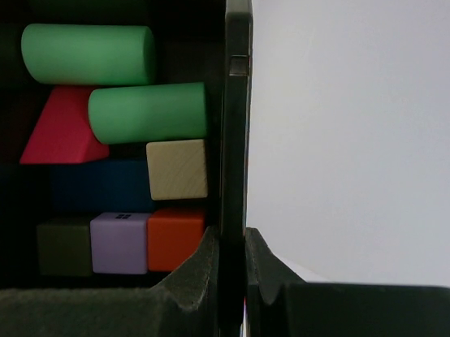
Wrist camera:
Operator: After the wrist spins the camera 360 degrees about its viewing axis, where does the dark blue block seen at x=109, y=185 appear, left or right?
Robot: Left.
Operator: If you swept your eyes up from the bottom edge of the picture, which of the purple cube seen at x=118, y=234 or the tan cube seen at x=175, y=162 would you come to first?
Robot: The purple cube.
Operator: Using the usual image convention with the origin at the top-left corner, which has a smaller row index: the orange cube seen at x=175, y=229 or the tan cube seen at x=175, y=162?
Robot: The tan cube.
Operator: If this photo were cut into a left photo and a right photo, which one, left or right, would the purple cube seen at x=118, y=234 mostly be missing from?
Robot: Right.
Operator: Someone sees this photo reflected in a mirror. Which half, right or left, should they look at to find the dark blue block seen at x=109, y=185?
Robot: Right.
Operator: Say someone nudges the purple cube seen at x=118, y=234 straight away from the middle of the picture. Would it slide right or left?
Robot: Left.
